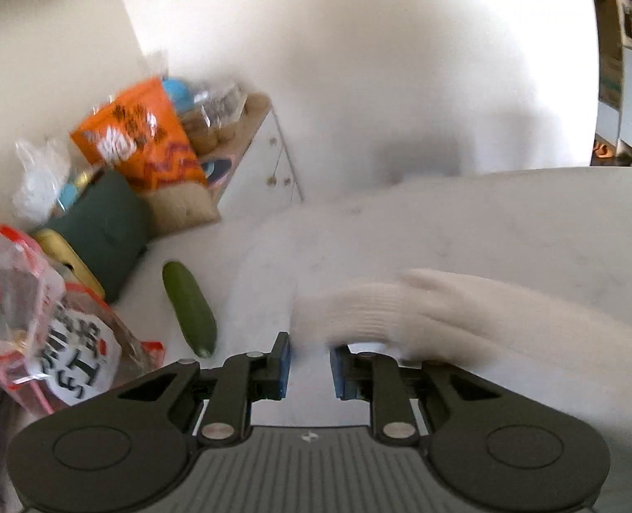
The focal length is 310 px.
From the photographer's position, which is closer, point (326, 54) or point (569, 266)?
point (569, 266)

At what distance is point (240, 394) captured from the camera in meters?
0.073

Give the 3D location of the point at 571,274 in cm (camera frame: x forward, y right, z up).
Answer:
(17.5, 19.5, -1.1)

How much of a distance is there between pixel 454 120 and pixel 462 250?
81.7 cm

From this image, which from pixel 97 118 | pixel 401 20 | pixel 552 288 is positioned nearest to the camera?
pixel 552 288

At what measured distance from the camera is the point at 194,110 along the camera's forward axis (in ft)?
1.839

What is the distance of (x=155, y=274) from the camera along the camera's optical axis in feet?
1.031

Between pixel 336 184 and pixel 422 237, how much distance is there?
801 millimetres

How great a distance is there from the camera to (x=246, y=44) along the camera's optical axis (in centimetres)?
71.2

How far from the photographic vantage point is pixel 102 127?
0.326m

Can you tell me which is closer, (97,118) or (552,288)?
(552,288)

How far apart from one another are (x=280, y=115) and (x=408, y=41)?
1.462 feet

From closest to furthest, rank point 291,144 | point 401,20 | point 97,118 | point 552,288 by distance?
point 552,288, point 97,118, point 401,20, point 291,144

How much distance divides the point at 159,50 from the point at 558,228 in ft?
3.392

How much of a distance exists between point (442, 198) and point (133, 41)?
0.991 metres

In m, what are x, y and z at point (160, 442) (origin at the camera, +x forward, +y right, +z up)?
(0.049, -0.032, -0.038)

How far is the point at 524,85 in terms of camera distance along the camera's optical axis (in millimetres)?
719

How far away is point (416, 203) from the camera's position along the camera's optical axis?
281 millimetres

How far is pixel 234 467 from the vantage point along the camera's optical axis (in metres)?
0.047

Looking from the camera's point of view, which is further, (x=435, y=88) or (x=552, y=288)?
(x=435, y=88)

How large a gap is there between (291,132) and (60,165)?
0.706 meters

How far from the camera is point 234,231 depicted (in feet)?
1.064

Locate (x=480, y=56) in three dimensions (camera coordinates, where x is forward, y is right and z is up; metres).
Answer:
(0.685, 0.495, 0.606)
